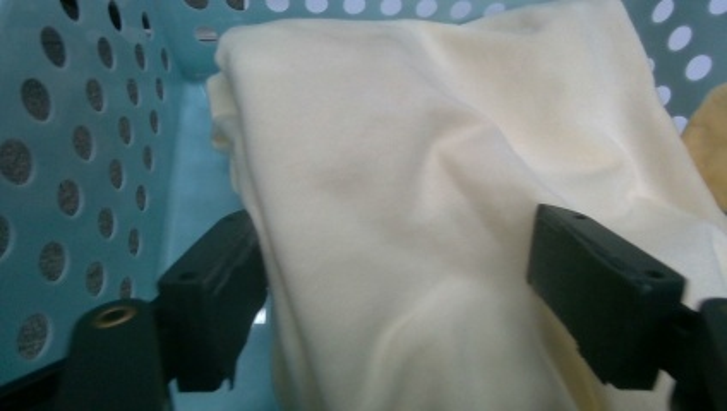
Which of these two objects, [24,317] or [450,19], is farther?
[450,19]

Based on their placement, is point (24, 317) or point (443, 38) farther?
point (443, 38)

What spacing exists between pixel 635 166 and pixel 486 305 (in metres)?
0.078

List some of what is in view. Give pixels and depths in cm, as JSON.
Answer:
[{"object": "basket", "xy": [76, 154], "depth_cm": 9.0}, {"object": "cloth", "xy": [412, 213], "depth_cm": 9.8}]

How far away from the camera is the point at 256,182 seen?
9.8 cm

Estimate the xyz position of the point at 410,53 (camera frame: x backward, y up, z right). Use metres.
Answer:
(-0.128, 0.052, 0.016)

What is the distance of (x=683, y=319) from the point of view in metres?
0.063

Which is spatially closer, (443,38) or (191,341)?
(191,341)

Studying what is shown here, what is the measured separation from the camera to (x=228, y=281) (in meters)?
0.071

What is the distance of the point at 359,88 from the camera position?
0.113 meters

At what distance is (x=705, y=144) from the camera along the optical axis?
11.3cm

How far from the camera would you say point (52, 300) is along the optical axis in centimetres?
8.0

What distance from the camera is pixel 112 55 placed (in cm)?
10.8

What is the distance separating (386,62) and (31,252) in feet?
0.346

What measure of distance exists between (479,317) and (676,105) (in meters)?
0.114

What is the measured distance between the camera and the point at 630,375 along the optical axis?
6.6cm

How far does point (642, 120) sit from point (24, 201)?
0.568ft

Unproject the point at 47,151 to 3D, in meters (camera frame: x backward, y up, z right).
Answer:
(-0.081, 0.012, -0.069)
